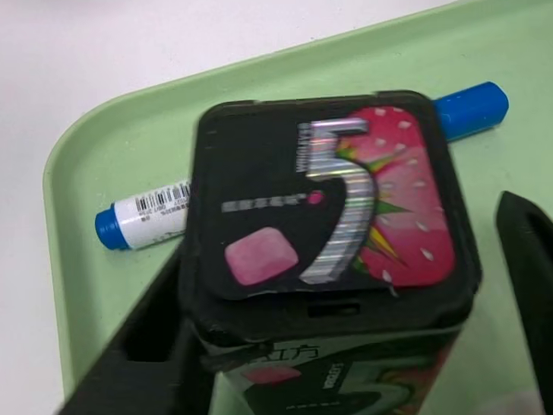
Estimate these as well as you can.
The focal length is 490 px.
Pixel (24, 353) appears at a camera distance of 15 centimeters.
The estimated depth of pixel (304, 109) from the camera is 8 centimeters.
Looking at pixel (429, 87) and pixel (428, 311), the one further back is pixel (429, 87).
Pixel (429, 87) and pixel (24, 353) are 17 centimeters apart.
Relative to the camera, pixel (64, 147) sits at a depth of 18 centimeters.
